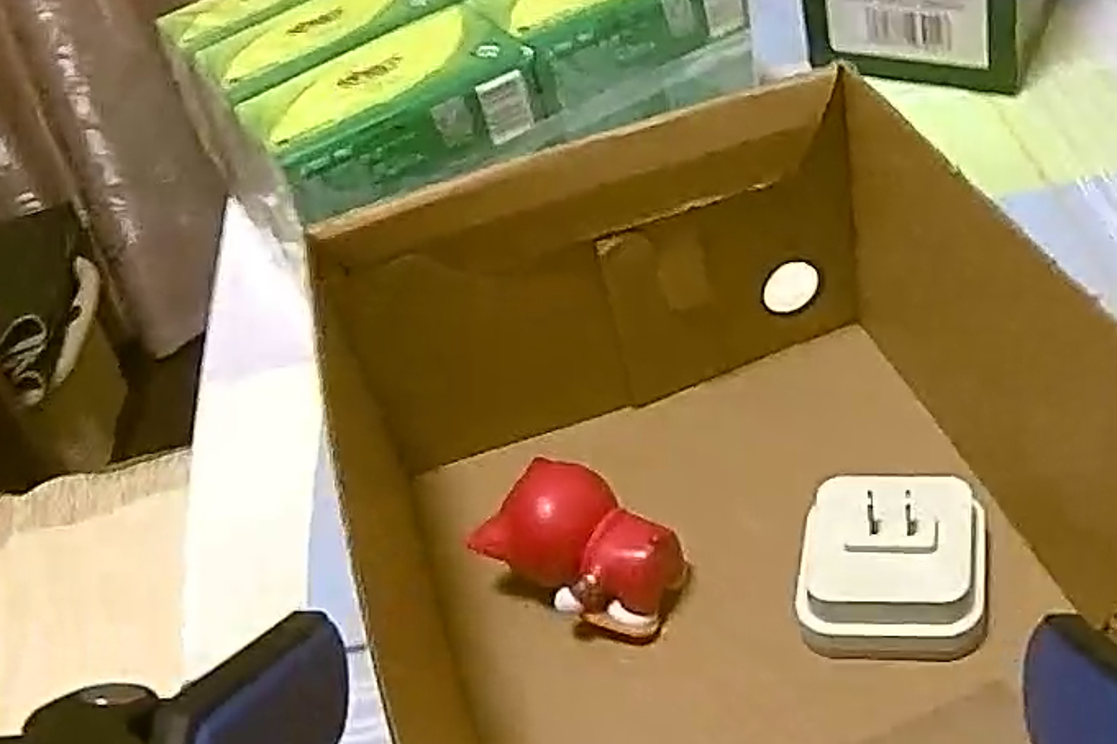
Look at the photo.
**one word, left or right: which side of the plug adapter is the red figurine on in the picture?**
Left.

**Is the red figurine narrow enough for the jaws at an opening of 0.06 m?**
Yes.

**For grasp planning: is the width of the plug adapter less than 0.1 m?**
Yes.

